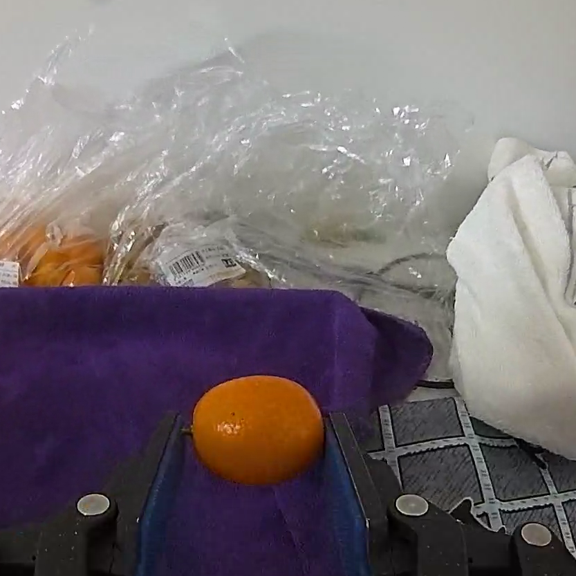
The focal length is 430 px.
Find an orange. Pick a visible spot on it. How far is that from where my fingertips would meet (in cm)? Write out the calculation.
Where the fingertips would meet: pixel (255, 434), depth ≈ 12.9 cm
Orange: pixel (257, 430), depth ≈ 10.2 cm
Forward = object depth − fingertip depth = 10.2 − 12.9 = -2.7 cm
Right of the fingertips ≈ 0.0 cm
Down from the fingertips ≈ -0.9 cm
Distance = √(forward² + right² + down²) = √((-2.7)² + 0.0² + (-0.9)²) = 2.8 cm
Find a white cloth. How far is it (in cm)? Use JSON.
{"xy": [553, 364], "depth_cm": 15.6}
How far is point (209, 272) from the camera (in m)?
0.281
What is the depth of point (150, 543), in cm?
7.2
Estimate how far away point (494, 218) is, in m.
0.219
